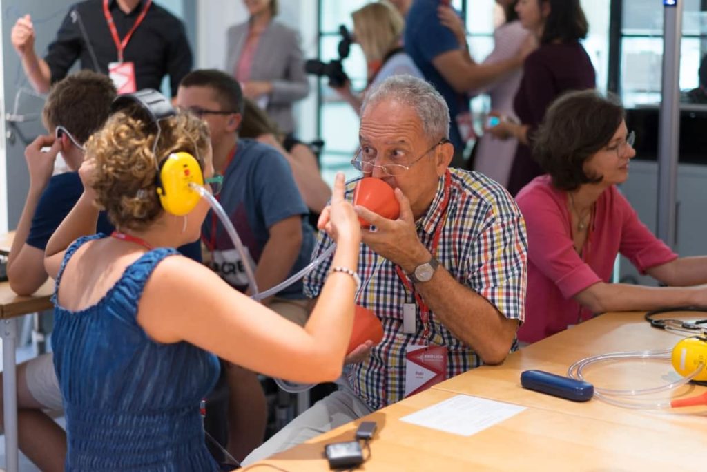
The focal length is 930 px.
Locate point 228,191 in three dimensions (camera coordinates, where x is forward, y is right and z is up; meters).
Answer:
(3.20, -0.43, 0.15)

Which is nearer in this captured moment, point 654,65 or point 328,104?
point 654,65

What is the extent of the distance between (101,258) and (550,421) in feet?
2.83

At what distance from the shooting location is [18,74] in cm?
461

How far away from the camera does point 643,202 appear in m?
4.48

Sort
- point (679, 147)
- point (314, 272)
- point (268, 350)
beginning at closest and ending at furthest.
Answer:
point (268, 350), point (314, 272), point (679, 147)

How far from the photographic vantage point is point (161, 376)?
65.1 inches

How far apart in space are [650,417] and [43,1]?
403 cm

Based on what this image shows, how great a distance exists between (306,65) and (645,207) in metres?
1.86

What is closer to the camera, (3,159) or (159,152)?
(159,152)

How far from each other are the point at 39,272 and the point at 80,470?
1.04 metres

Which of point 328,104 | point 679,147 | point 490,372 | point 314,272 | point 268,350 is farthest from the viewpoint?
point 328,104

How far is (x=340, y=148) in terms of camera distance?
327 inches

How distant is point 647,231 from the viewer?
289 cm

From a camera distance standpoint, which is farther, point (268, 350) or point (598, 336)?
point (598, 336)

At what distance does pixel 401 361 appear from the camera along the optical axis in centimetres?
223

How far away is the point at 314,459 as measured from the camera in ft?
4.96

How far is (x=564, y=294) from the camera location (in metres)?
2.59

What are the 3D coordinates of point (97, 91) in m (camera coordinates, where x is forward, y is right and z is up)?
(2.80, -0.77, 0.43)

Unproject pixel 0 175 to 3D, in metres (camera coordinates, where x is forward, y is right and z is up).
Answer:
(4.57, -1.73, 0.30)

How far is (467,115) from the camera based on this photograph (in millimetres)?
4367

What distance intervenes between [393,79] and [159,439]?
1.03 metres

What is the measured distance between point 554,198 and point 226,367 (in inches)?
48.1
